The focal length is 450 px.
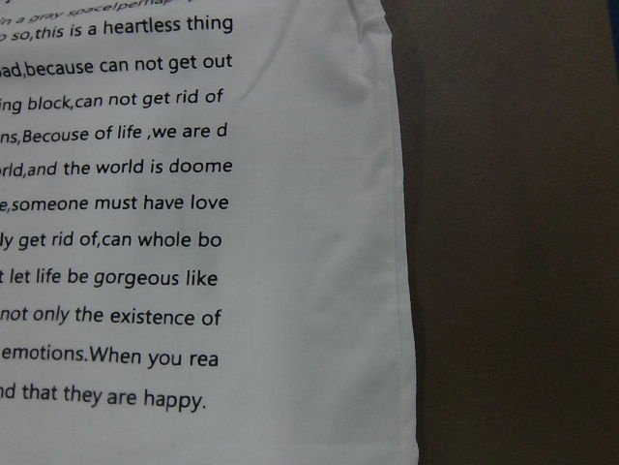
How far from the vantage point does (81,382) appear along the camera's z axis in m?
0.255

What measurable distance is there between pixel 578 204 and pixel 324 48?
0.553 feet

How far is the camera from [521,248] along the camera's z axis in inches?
9.48

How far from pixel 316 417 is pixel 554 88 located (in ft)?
0.739

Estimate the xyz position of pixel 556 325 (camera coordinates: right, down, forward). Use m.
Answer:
(0.128, 0.049, 0.232)

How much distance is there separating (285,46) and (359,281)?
0.148m

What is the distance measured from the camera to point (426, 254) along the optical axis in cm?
24.6

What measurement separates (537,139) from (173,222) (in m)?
0.213

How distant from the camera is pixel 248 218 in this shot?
26.0 cm

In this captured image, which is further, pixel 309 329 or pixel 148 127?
pixel 148 127

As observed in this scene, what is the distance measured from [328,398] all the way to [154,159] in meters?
0.173

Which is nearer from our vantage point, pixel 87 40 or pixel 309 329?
pixel 309 329

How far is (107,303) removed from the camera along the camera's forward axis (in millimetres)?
261

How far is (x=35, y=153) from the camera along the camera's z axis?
284 mm

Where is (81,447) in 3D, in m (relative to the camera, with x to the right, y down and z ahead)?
(-0.128, 0.121, 0.249)

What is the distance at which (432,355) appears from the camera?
0.778 ft

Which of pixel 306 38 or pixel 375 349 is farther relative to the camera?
pixel 306 38

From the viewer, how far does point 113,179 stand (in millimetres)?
274

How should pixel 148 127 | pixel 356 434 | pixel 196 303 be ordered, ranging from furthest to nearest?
pixel 148 127 > pixel 196 303 > pixel 356 434

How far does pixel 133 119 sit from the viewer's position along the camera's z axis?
280mm

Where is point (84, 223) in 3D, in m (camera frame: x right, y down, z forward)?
(-0.137, -0.005, 0.271)

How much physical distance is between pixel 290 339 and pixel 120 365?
0.325 feet

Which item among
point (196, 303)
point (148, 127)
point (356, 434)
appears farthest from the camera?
point (148, 127)
